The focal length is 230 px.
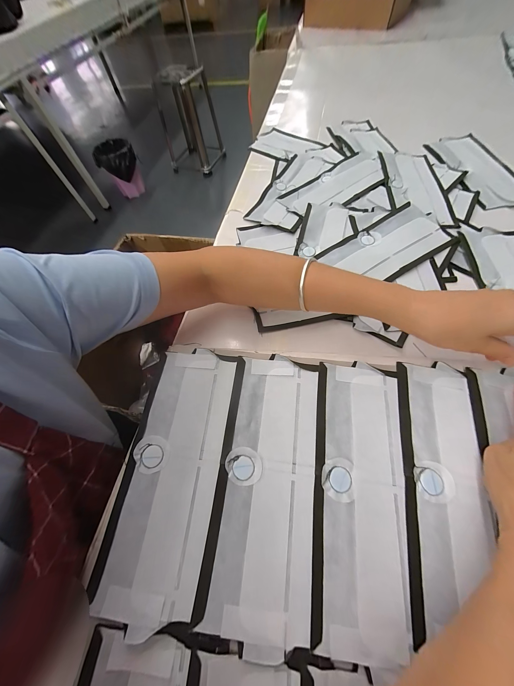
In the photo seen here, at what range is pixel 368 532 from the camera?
203 millimetres

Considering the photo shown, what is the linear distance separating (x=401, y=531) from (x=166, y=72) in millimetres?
2389

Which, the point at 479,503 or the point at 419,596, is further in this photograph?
the point at 479,503

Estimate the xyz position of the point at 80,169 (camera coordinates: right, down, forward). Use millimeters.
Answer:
(-1124, -1102, 1445)

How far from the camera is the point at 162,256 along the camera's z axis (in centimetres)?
26.4

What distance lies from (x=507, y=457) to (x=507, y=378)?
0.11 metres

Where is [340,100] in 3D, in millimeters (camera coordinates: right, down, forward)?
(280, -814, 762)

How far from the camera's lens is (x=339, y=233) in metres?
0.38

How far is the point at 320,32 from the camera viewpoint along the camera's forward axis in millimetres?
887

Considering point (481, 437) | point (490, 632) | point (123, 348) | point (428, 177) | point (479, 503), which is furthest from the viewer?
point (123, 348)

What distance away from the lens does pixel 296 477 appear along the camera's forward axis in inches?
8.86

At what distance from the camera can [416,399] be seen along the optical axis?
0.25 m

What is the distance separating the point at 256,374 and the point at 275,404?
0.04 metres

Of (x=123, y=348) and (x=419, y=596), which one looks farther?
(x=123, y=348)

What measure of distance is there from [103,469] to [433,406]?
1.212ft

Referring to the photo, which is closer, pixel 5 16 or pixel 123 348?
pixel 123 348

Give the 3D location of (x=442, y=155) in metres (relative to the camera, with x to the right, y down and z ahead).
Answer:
(0.392, -0.396, 0.480)

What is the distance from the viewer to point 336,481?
8.64 inches

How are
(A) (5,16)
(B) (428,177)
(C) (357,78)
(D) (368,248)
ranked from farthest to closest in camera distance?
(A) (5,16) > (C) (357,78) > (B) (428,177) > (D) (368,248)

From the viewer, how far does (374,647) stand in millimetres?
172

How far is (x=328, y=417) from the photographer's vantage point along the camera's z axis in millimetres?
247

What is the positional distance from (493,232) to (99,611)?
2.211 feet

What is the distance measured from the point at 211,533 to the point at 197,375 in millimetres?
154
